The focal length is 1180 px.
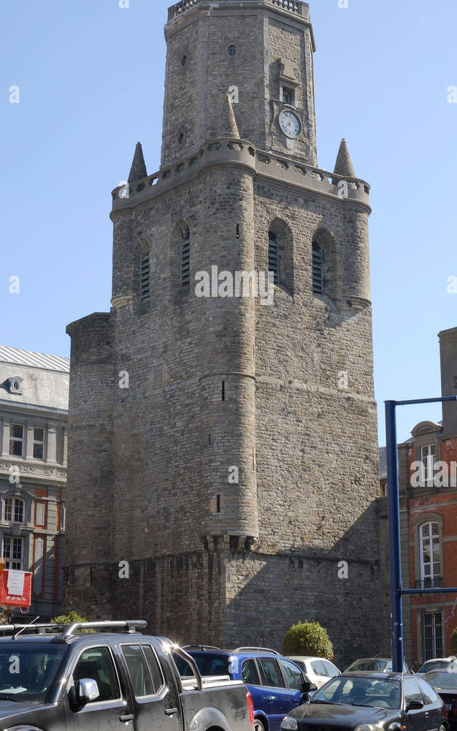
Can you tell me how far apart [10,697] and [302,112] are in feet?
141

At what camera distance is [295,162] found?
47.8 metres

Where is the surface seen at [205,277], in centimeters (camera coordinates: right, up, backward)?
(-87, 333, -4453)

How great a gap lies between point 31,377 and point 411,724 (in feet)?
141

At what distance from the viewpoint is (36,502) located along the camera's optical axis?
53.8 m

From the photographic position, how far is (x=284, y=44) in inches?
1977

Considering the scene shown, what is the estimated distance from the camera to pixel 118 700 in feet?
34.6

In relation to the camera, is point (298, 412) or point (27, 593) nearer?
point (27, 593)

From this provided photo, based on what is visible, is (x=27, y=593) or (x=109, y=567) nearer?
(x=27, y=593)

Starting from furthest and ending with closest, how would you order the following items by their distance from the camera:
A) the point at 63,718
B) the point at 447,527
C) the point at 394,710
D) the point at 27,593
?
the point at 447,527 → the point at 27,593 → the point at 394,710 → the point at 63,718

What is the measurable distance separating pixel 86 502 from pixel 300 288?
12.1m

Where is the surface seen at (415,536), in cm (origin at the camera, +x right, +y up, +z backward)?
(717, -652, -4538)

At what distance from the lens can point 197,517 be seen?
1689 inches

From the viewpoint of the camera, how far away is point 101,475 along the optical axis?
48.0 meters

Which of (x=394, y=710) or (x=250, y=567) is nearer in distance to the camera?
(x=394, y=710)

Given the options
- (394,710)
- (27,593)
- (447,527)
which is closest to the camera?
(394,710)

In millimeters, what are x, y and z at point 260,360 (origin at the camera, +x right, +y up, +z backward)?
(1203, 181, -44647)

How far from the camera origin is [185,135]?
49760 millimetres

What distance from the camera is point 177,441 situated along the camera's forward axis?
44688 millimetres

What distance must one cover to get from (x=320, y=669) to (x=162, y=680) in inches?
557

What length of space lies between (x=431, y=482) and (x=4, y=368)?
22.3 meters

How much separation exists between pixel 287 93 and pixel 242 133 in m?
3.40

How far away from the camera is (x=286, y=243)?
155 ft
